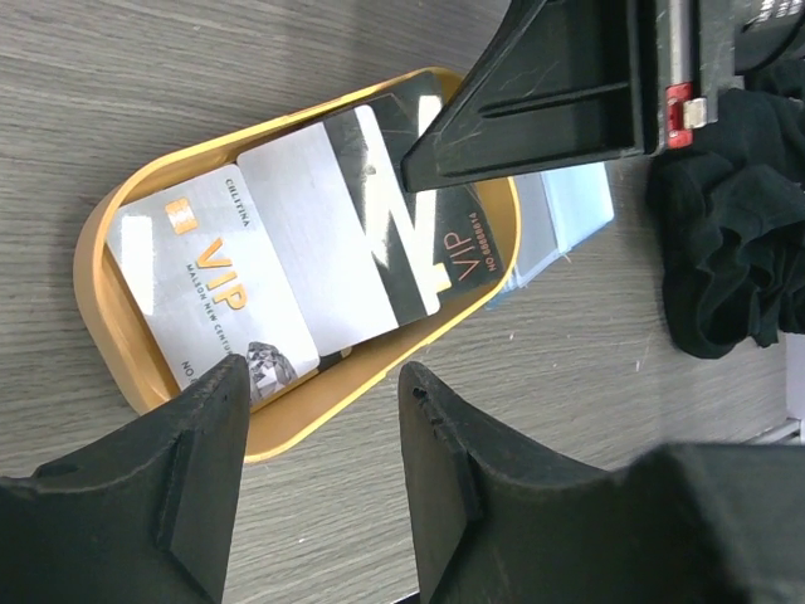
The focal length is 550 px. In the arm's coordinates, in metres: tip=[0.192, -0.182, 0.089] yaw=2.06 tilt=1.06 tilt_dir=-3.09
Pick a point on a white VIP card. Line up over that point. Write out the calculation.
White VIP card: at (213, 283)
Spot straight below the gripper: (204, 359)
Offset right in the picture ≈ -0.005 m
Offset up in the picture ≈ 0.027 m
Picture right, in the arm's axes = (cos(yaw), sin(yaw)) = (cos(2.06), sin(2.06)) = (-0.470, 0.883)
Picture up, in the arm's axes = (-sin(yaw), cos(yaw)) = (-0.883, -0.470)
Move = offset right × picture right + offset up × picture up = -0.005 × (-0.470, 0.883) + 0.027 × (-0.883, -0.470) = (-0.021, -0.017) m
Goal = tip + move = (0.192, -0.182) + (-0.021, -0.017) = (0.171, -0.199) m
Length of the move = √((-0.021)² + (-0.017)²) = 0.027 m
Already lined up (within 0.02 m)? 0.027 ≥ 0.02, so no
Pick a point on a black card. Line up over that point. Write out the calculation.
Black card: at (462, 239)
Spot straight below the gripper: (204, 359)
Offset right in the picture ≈ 0.092 m
Offset up in the picture ≈ 0.049 m
Picture right, in the arm's axes = (cos(yaw), sin(yaw)) = (cos(2.06), sin(2.06)) = (-0.470, 0.883)
Picture up, in the arm's axes = (-sin(yaw), cos(yaw)) = (-0.883, -0.470)
Move = offset right × picture right + offset up × picture up = 0.092 × (-0.470, 0.883) + 0.049 × (-0.883, -0.470) = (-0.087, 0.058) m
Goal = tip + move = (0.192, -0.182) + (-0.087, 0.058) = (0.105, -0.124) m
Length of the move = √((-0.087)² + 0.058²) = 0.105 m
Already lined up (within 0.02 m)? 0.105 ≥ 0.02, so no
